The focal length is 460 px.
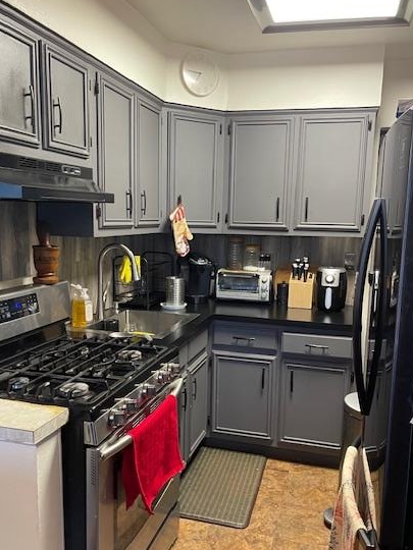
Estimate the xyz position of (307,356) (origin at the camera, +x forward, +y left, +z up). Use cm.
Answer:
(273, -60, -49)

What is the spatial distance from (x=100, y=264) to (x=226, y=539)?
1495 mm

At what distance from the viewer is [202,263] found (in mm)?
3109

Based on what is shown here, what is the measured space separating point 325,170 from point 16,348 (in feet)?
6.86

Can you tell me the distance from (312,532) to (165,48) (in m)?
2.84

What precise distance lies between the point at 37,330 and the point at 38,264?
1.00 ft

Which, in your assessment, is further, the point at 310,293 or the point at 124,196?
the point at 310,293

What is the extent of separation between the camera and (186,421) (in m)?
2.53

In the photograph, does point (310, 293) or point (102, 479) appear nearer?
point (102, 479)

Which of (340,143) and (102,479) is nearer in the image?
(102,479)

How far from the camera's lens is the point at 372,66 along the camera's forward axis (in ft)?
9.27

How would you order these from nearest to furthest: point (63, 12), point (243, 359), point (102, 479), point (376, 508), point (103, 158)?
point (376, 508), point (102, 479), point (63, 12), point (103, 158), point (243, 359)

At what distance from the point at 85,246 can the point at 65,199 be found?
0.93 m

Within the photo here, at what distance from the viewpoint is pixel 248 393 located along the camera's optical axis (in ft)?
9.40

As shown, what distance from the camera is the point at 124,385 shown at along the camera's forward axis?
1.59m

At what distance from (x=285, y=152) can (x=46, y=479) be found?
7.77 feet

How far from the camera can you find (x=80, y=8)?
1968mm

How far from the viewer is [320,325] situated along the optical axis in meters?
2.68

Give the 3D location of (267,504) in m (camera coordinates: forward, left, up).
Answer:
(2.48, -0.33, -1.25)

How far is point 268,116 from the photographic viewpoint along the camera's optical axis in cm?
300

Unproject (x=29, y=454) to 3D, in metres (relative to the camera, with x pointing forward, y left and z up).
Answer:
(1.30, 0.50, -0.51)

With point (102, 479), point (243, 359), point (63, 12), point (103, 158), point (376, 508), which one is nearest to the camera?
point (376, 508)

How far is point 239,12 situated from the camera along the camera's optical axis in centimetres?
241
